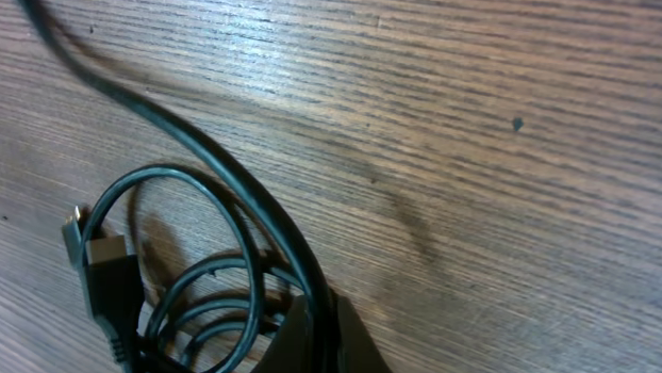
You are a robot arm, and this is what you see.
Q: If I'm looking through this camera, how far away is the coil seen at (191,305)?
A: I'd estimate 5.9 in.
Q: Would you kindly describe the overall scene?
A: A black cable with a rectangular connector lies looped in the lower left, on a brown surface with a wood-grain pattern. A dark strand extends up towards the upper left corner, and dark shapes are visible at the bottom edge. The right side of the surface is largely clear, apart from shadows and a few small dark specks.
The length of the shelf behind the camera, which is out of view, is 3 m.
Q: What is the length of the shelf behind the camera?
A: 3 m
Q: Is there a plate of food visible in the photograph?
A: No, there is not.
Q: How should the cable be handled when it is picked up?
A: Grasp it gently, avoiding sharp bends.
